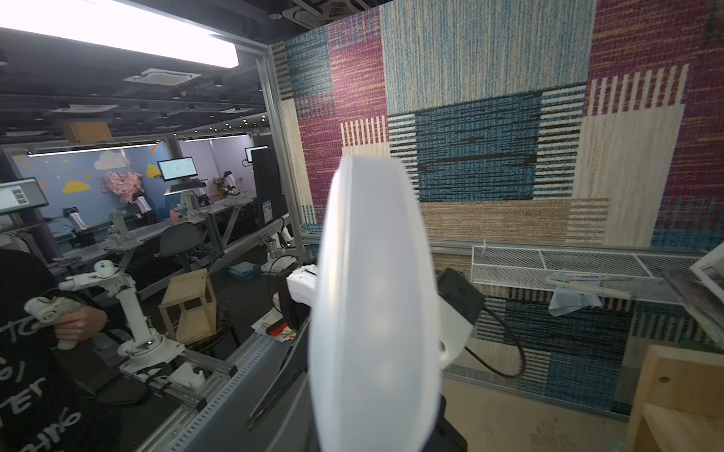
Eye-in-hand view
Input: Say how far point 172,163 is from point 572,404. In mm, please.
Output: Approx. 3774 millimetres.
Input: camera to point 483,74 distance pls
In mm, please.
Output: Approx. 539 millimetres.
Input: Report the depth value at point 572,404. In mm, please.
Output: Approx. 669 millimetres.
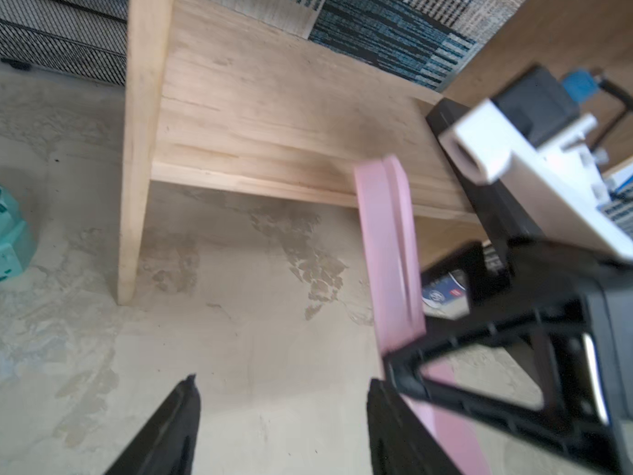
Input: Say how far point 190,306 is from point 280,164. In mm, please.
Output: Approx. 217 millimetres.
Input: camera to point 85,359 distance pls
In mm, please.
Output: Approx. 270 millimetres.
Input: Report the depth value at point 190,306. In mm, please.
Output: Approx. 342 millimetres.
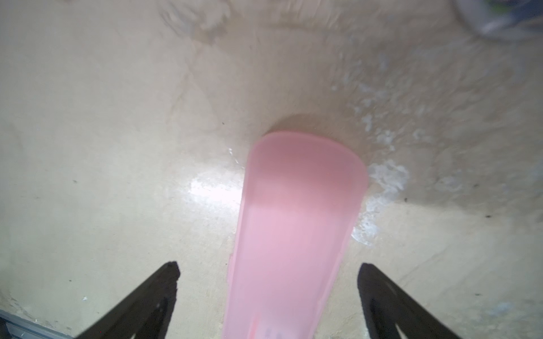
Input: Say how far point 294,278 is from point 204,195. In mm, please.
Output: Approx. 98 millimetres.
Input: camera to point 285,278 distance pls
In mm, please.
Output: Approx. 159 millimetres.
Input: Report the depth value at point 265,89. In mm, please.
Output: Approx. 123 millimetres.
